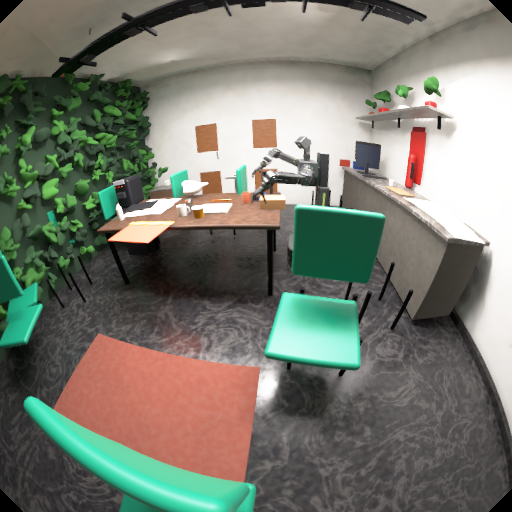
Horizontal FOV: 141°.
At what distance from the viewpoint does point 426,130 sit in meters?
1.588

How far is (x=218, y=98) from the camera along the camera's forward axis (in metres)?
3.150

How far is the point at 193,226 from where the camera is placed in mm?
1529

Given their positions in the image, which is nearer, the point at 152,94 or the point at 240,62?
the point at 240,62

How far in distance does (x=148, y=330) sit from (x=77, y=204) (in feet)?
7.717

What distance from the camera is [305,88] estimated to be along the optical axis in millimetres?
2889

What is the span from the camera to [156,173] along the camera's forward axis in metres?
4.052

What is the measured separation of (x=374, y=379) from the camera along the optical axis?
1.080 metres

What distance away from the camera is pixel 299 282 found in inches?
80.21

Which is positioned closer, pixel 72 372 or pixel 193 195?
pixel 72 372

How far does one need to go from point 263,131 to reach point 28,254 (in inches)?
165.10

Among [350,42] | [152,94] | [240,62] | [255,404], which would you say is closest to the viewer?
[255,404]

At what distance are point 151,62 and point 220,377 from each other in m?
4.253

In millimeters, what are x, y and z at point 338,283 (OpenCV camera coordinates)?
(834, 278, 1982)

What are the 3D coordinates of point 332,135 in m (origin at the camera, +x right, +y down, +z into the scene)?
(1.451, -2.285, 3.314)

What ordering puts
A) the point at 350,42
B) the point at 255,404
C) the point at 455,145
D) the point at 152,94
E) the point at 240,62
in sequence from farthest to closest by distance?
the point at 152,94 → the point at 240,62 → the point at 350,42 → the point at 455,145 → the point at 255,404

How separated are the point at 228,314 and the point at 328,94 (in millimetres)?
4006

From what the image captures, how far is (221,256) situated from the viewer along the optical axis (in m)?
2.526

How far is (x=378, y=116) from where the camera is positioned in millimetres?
2215

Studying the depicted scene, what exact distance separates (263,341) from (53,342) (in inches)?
83.76

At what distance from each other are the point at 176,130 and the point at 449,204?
15.363ft

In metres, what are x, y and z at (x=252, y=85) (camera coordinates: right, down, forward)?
(-0.065, -3.167, 2.966)

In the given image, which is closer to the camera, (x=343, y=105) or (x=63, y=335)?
(x=63, y=335)
